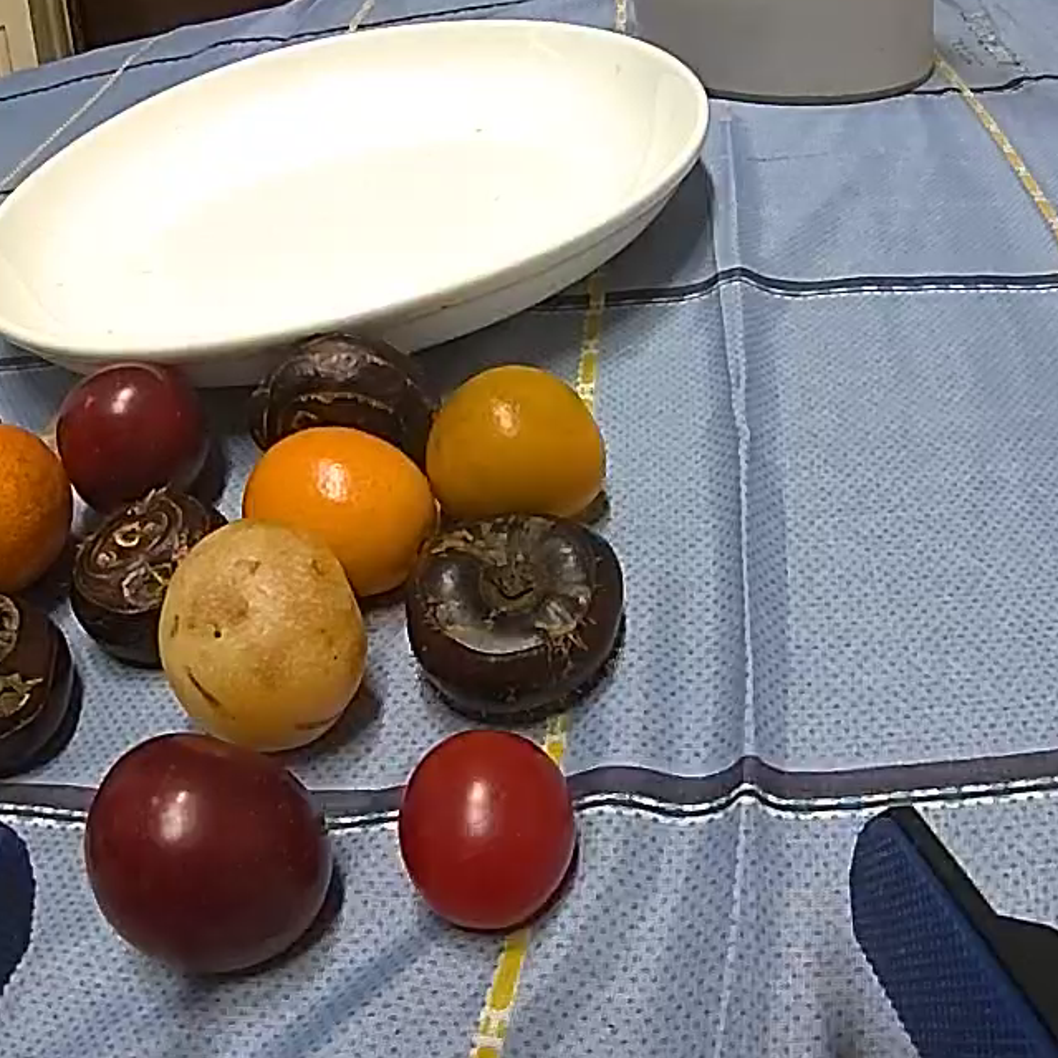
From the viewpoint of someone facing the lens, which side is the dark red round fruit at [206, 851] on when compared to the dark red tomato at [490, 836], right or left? Right
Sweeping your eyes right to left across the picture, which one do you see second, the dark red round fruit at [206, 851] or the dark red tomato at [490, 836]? The dark red round fruit
